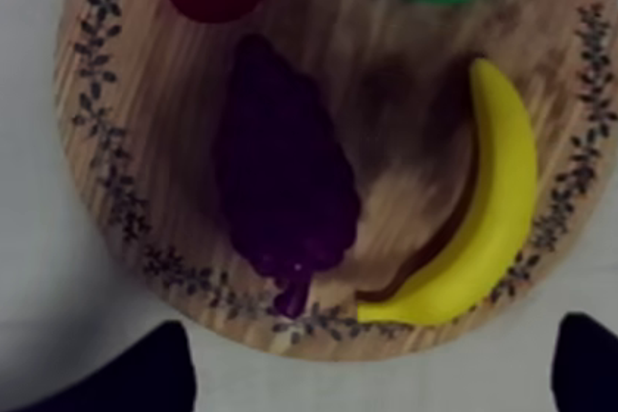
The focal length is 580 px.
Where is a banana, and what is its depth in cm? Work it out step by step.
Pixel: (458, 277)
Edges: (417, 324), (522, 102)
Span in the image = √((522 - 417)² + (324 - 102)²) = 246 px
True span ≈ 12.4 cm
Distance from the camera = focal length · true span / span in the image = 580 · 12.4 / 246 = 29.2 cm
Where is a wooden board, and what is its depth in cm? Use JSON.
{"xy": [383, 44], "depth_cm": 27.8}
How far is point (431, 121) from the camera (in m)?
0.293
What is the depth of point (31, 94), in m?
0.243
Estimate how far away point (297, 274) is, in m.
0.251
